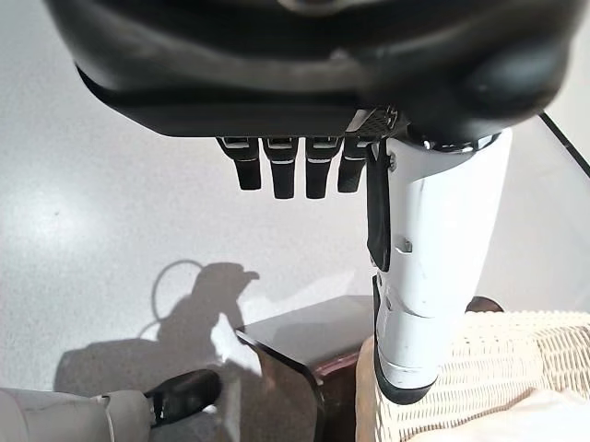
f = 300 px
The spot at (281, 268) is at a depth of 26 in.
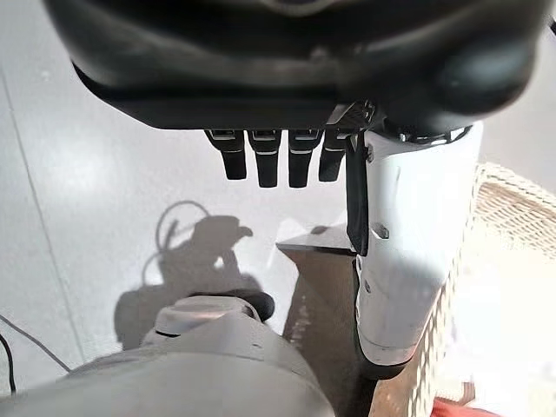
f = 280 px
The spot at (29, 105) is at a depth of 21 in.
